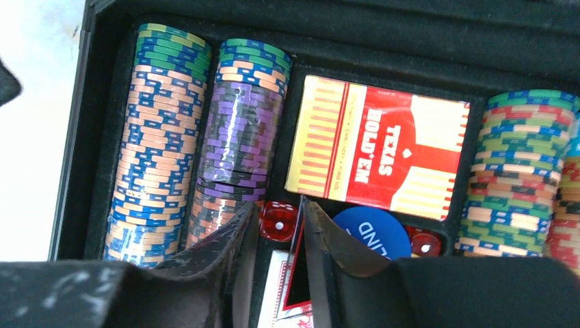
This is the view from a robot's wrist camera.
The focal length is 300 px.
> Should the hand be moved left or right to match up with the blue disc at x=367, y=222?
Right for the blue disc at x=367, y=222.
